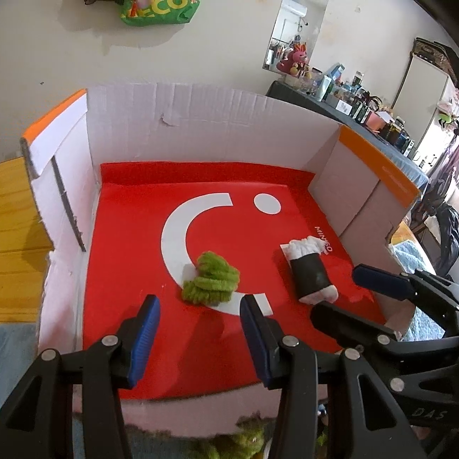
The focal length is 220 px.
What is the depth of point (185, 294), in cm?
14.5
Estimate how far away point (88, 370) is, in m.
0.060
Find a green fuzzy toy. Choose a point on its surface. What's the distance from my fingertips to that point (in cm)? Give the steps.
Where the fingertips would meet: at (199, 301), depth ≈ 13.1 cm
Green fuzzy toy: at (213, 286), depth ≈ 13.5 cm
Forward = object depth − fingertip depth = 13.5 − 13.1 = 0.4 cm
Right of the fingertips ≈ 0.9 cm
Down from the fingertips ≈ -0.9 cm
Total distance = √(forward² + right² + down²) = √(0.4² + 0.9² + (-0.9)²) = 1.3 cm
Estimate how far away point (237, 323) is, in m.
0.143
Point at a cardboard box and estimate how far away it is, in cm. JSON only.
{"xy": [111, 123], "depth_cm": 16.1}
